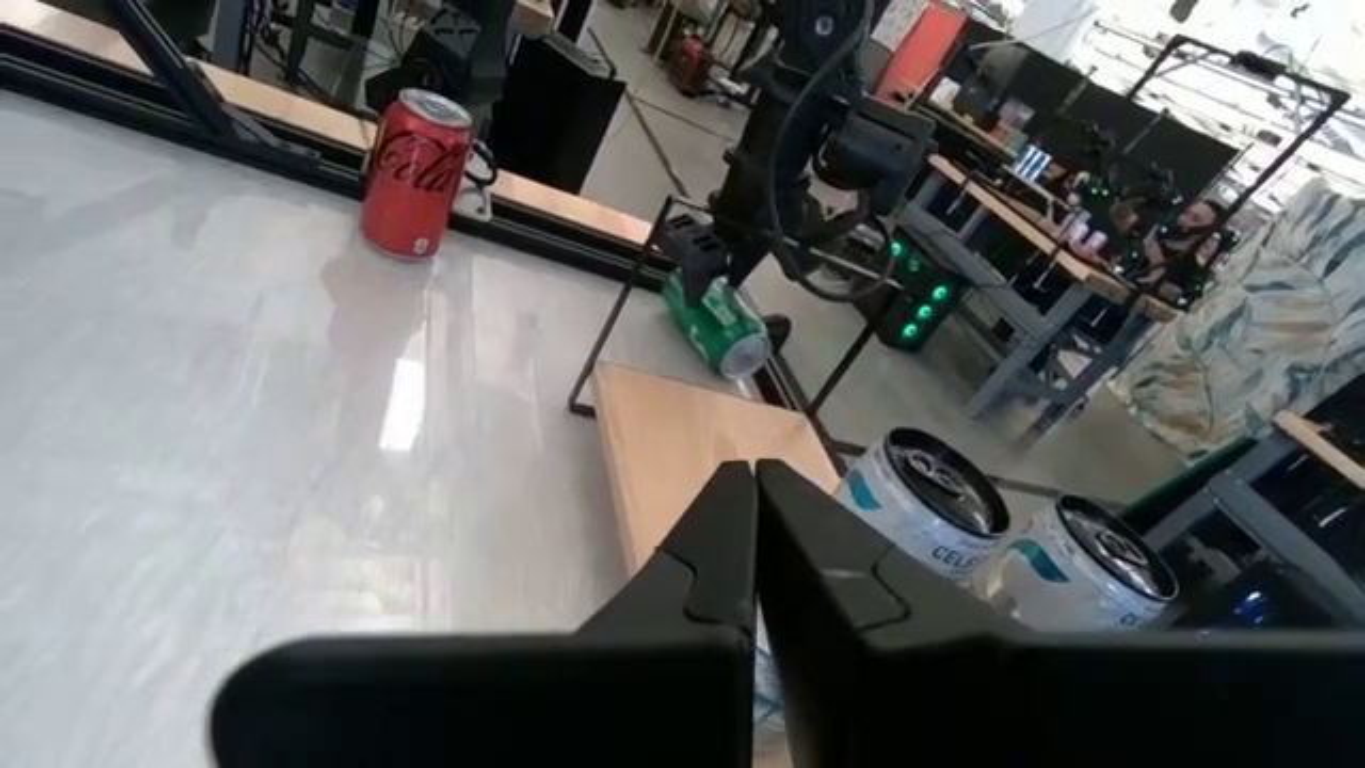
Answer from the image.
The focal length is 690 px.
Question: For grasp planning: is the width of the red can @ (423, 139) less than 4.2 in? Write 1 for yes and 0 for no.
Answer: 1

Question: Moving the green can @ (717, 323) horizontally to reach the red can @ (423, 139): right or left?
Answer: left

